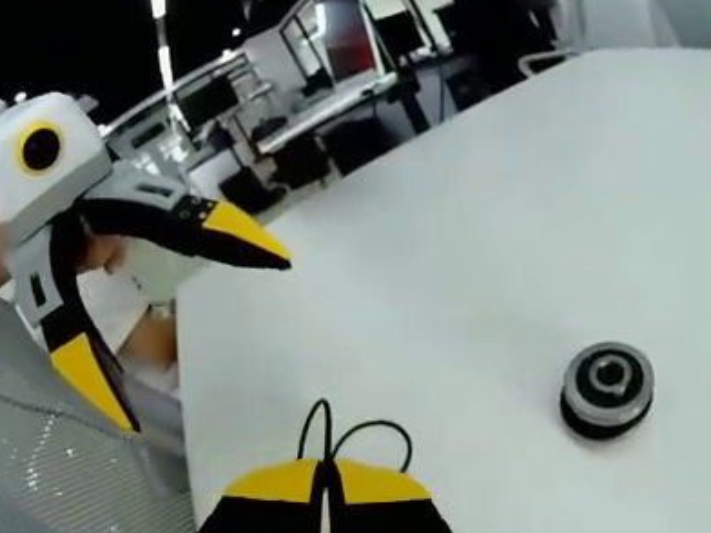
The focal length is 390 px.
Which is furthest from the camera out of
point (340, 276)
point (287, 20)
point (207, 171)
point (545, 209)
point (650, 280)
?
point (287, 20)

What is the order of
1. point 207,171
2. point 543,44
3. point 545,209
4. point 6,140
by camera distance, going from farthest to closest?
point 207,171, point 543,44, point 545,209, point 6,140

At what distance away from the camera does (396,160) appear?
575 mm

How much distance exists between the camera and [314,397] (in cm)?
22.4

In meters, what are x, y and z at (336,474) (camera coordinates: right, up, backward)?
(-0.004, -0.056, -0.092)

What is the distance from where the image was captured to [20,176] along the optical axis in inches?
5.32

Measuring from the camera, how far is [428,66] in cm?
192.6

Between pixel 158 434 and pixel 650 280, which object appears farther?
pixel 158 434

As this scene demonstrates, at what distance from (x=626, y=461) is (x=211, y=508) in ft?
0.681

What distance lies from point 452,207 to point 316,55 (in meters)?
5.235

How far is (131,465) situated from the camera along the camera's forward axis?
0.200 meters

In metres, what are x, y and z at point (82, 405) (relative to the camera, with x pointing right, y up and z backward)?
(-0.190, -0.099, -0.209)

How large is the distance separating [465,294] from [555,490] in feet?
0.481

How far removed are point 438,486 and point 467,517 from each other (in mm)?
21

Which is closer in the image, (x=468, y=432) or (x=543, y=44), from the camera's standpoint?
(x=468, y=432)

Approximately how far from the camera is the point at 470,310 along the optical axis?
0.761 ft

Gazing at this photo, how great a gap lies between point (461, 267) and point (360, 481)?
21.0 centimetres

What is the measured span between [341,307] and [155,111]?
5202 millimetres

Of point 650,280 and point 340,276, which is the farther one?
point 340,276

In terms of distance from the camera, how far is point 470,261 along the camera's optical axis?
27.4cm

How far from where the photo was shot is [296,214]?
553 millimetres

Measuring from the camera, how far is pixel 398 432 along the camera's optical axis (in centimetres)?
17.9

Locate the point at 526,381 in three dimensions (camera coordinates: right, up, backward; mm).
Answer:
(85, -56, -171)
